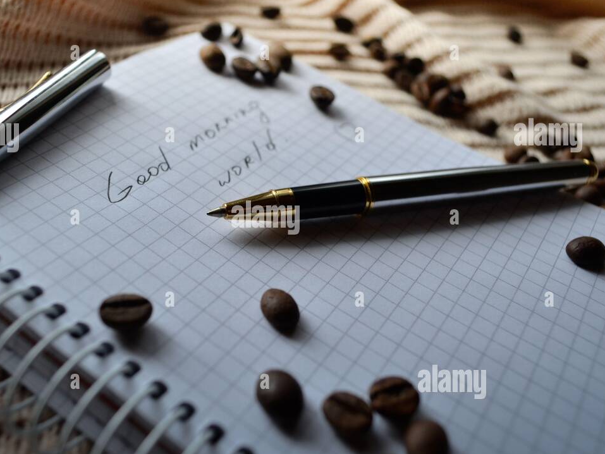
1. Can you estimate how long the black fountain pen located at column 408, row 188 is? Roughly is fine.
0.11 m
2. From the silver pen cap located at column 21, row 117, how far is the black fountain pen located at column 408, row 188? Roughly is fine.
0.11 m
